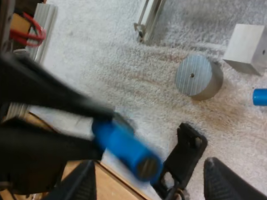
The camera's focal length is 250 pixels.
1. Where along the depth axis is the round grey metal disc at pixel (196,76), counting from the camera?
29.7 centimeters
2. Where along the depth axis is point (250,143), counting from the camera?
27.2 centimeters
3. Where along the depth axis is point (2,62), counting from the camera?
13.4 centimeters
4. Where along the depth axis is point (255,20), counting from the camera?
28.9 centimeters
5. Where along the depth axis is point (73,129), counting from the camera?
50.1 centimeters
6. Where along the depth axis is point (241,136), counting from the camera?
27.9 centimeters
